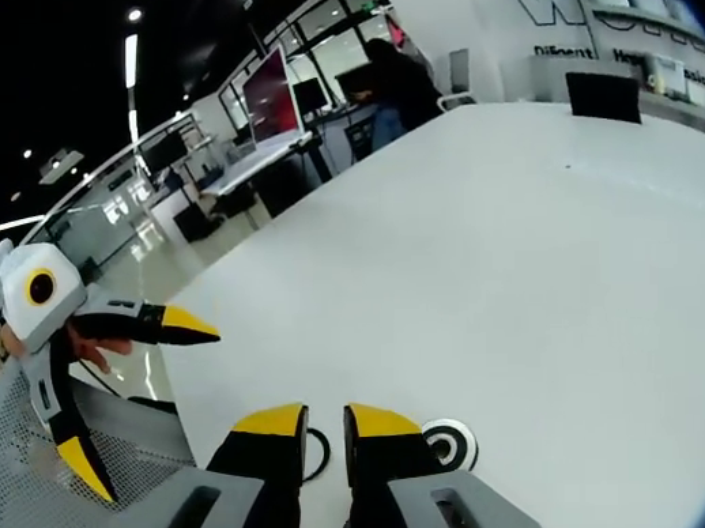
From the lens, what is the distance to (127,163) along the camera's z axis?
3.859m

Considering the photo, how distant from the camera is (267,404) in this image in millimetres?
216

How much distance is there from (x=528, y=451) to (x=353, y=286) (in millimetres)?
233

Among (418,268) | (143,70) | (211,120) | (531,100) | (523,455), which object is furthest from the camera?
(211,120)

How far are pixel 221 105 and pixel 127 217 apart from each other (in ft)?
9.235

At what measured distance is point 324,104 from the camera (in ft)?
8.532

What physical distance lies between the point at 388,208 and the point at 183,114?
18.938 ft

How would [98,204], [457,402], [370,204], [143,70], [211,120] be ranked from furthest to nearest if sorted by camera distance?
[211,120], [98,204], [143,70], [370,204], [457,402]

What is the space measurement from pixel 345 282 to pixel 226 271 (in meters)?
0.249

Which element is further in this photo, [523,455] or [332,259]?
[332,259]

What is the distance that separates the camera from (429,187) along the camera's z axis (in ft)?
1.457

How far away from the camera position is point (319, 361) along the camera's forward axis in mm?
240

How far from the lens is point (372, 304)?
10.90 inches

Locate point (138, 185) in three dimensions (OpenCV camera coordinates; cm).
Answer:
(-385.5, -143.6, 402.3)

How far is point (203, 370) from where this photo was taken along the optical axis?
0.274 meters

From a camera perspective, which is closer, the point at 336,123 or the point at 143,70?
the point at 336,123

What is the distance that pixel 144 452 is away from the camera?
17.2 centimetres

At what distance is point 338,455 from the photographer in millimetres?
164

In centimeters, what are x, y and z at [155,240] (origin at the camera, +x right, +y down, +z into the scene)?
(-311.8, -37.9, 380.7)

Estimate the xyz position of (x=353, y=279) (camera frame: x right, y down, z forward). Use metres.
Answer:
(0.001, 0.017, 0.320)

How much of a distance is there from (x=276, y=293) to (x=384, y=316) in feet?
0.505

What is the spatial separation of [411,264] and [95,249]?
5642 mm
